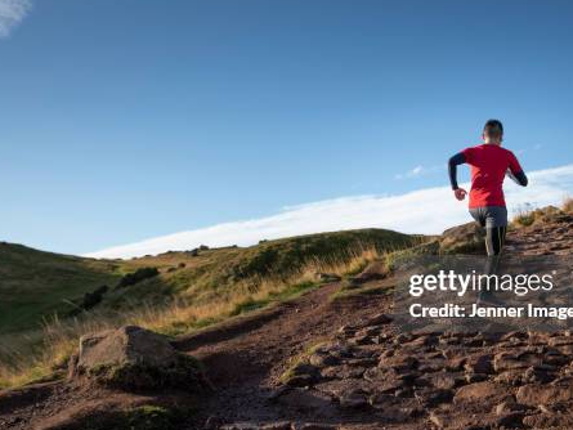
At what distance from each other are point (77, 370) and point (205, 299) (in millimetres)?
19326

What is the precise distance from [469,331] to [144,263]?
59715mm

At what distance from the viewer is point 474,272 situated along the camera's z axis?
1197 cm

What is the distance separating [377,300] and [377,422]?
5.88m

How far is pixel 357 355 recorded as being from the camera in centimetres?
808

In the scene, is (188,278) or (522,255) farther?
(188,278)

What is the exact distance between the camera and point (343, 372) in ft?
24.8

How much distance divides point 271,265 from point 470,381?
2544 cm

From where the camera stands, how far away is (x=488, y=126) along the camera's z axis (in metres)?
8.64

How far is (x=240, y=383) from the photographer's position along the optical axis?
27.1ft

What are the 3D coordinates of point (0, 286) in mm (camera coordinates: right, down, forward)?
(-20988, 5255, 45682)

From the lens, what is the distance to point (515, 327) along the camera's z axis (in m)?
7.98

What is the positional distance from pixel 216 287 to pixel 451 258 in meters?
18.8

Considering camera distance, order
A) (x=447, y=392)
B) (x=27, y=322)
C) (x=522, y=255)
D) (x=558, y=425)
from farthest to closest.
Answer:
(x=27, y=322) → (x=522, y=255) → (x=447, y=392) → (x=558, y=425)

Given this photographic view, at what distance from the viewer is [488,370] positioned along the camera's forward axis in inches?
264

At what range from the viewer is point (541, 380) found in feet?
20.0

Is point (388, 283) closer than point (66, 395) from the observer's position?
No

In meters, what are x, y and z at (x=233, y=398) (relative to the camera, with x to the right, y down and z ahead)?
(-0.65, 2.29, 7.57)

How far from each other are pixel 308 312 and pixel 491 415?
6.60m

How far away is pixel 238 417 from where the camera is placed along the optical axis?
6.76 meters

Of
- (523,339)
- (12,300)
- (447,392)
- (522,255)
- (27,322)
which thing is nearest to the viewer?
(447,392)

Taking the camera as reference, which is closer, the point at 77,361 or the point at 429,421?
the point at 429,421

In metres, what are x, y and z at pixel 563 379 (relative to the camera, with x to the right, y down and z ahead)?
(2.84, 1.68, 6.01)
